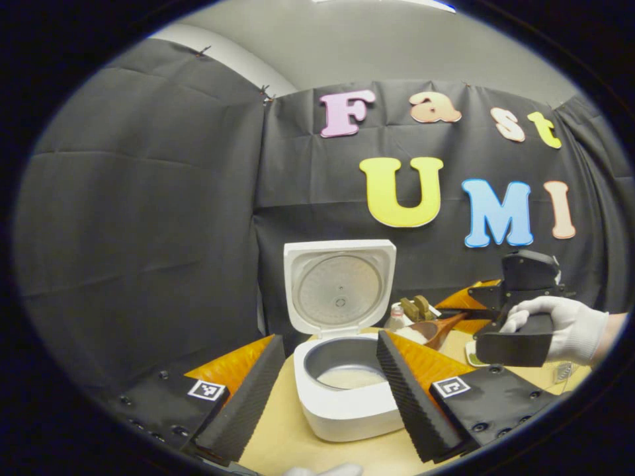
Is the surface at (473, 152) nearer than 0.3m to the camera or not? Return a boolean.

False

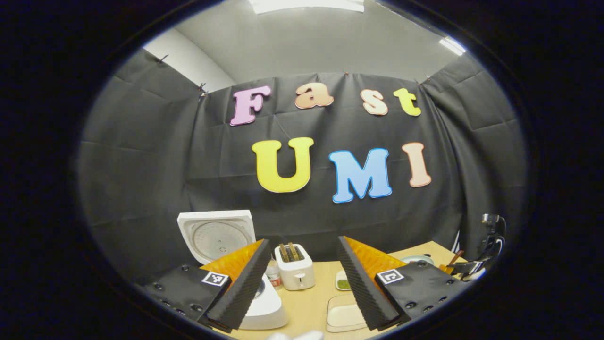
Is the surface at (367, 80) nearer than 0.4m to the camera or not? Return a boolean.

False

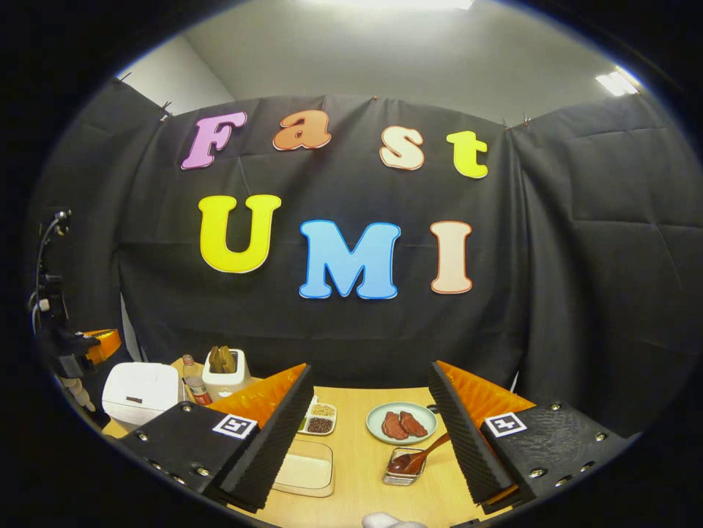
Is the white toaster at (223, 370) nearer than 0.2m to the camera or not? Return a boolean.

False

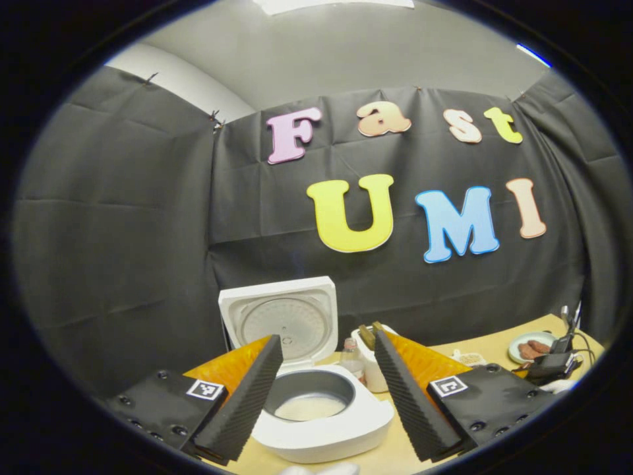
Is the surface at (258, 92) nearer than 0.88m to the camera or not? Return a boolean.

False

